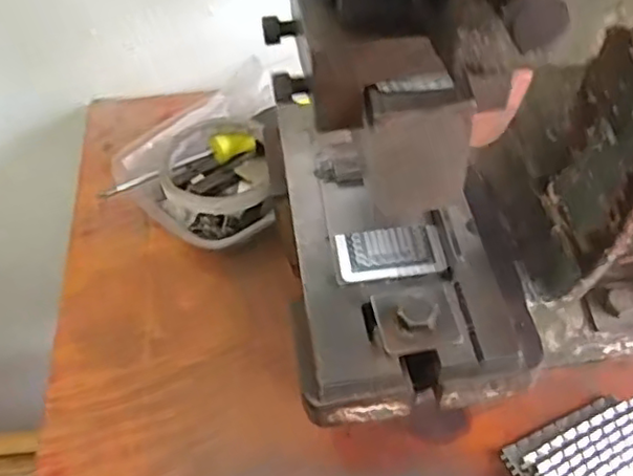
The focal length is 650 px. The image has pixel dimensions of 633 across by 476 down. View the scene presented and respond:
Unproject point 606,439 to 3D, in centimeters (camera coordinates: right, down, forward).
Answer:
(17.5, 12.2, 36.5)

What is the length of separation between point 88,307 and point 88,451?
0.380 feet

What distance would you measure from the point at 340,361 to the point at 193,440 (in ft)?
0.440

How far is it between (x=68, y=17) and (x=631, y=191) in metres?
0.498

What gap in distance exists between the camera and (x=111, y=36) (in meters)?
0.623

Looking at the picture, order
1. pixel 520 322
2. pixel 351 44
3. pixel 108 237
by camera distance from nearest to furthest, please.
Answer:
pixel 351 44 → pixel 520 322 → pixel 108 237

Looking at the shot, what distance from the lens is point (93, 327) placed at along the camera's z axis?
461mm

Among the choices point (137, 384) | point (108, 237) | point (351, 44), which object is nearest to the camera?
point (351, 44)

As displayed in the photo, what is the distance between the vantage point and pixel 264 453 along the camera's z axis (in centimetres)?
38.2

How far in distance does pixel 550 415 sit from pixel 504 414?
1.14 inches

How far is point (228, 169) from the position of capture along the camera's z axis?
21.24 inches

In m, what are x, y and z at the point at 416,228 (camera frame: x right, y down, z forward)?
(0.057, -0.003, 0.368)

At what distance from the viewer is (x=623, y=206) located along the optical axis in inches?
12.58

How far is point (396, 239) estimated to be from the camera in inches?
14.28

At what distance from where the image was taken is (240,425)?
1.303 feet

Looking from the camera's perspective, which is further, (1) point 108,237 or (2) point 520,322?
(1) point 108,237

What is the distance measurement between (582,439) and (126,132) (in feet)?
1.508

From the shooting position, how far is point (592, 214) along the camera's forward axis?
0.343 meters

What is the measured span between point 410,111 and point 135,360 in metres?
0.268

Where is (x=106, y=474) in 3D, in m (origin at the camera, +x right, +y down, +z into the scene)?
(-0.125, 0.143, 0.379)

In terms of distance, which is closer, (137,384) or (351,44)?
(351,44)

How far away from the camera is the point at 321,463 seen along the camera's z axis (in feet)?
1.236

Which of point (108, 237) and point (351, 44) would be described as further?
point (108, 237)
